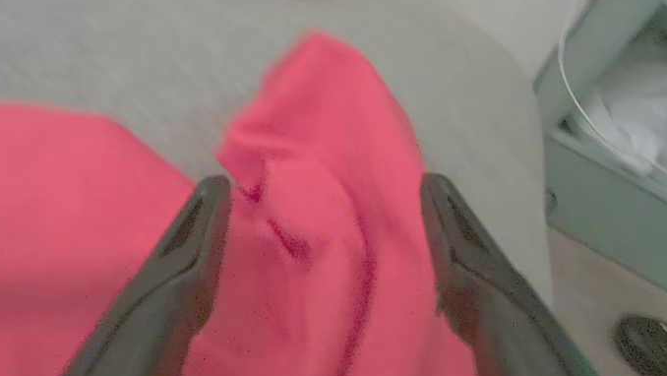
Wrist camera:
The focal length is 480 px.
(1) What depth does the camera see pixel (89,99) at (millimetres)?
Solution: 175 millimeters
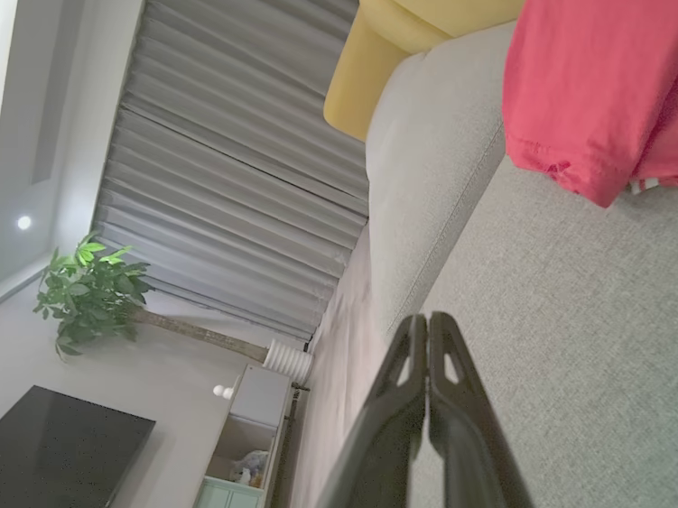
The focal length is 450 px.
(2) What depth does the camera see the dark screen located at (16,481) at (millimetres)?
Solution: 2289 millimeters
